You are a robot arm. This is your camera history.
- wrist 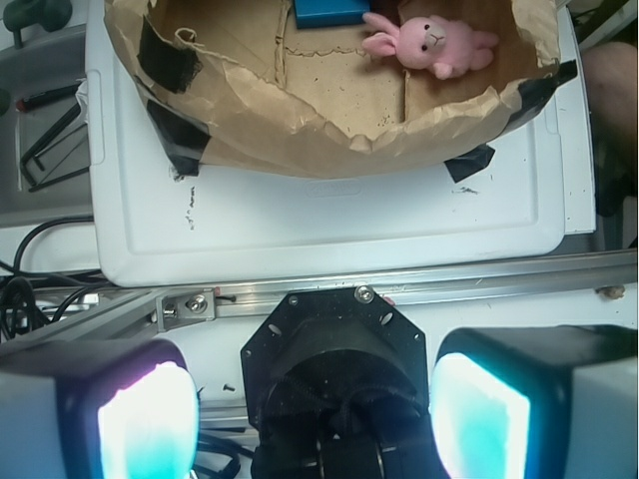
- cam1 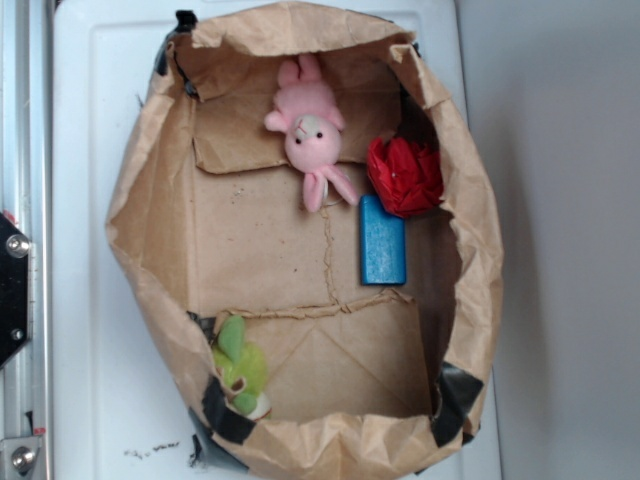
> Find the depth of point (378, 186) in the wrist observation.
298 millimeters
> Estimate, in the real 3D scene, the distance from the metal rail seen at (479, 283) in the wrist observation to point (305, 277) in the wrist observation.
165 millimeters
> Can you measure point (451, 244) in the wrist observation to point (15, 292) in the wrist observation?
436 millimeters
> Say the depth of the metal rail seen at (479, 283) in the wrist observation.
305 millimeters
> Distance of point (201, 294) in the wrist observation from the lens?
304 millimeters
